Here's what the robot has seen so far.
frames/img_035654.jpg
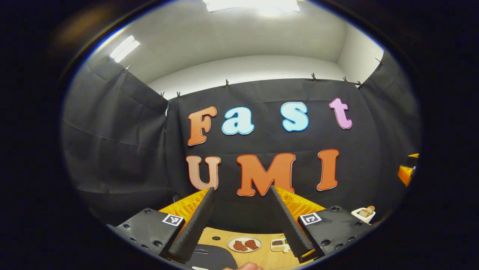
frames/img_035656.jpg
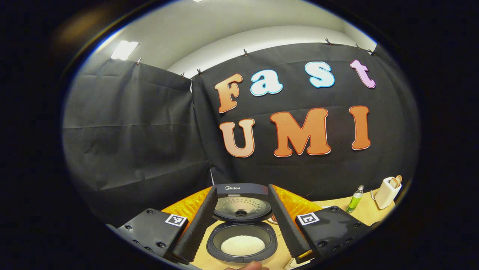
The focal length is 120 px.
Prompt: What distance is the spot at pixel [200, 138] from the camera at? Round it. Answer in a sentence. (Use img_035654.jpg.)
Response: The image puts the spot at pixel [200, 138] at a depth of 36in.

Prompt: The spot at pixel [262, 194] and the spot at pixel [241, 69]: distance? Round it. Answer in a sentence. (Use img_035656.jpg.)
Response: The estimated distance from the spot at pixel [241, 69] to the spot at pixel [262, 194] is 40in.

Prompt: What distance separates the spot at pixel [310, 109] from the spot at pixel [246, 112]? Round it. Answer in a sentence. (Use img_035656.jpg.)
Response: The spot at pixel [310, 109] and the spot at pixel [246, 112] sit about 18in from each other.

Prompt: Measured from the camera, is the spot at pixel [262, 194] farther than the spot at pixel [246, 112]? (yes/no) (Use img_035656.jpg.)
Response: no

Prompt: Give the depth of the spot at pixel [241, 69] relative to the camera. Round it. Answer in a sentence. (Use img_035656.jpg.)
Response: As far as I can tell, the spot at pixel [241, 69] is 35in from the camera.

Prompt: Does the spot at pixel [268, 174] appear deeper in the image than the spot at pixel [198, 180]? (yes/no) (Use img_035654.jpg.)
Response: no

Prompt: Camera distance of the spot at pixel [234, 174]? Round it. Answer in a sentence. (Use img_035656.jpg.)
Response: The spot at pixel [234, 174] has a depth from the camera of 40in.

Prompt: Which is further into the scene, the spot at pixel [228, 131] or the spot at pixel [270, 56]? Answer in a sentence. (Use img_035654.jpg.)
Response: For the spot at pixel [228, 131] versus the spot at pixel [270, 56], the deeper object is the spot at pixel [270, 56].

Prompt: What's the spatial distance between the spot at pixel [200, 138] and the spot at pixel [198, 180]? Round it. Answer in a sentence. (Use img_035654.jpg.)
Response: As the crow flies, the spot at pixel [200, 138] to the spot at pixel [198, 180] is 15in.

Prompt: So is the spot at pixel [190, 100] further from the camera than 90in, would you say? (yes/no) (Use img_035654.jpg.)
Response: no

